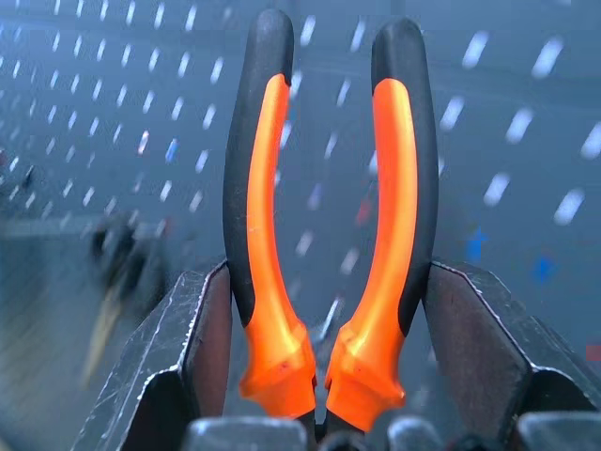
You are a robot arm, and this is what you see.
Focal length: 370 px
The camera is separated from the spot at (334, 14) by 16 cm.
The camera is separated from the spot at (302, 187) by 17 cm.
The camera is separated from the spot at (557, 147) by 13 cm.
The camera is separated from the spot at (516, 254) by 13 cm.
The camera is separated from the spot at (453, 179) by 14 cm.
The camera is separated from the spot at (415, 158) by 9 cm.
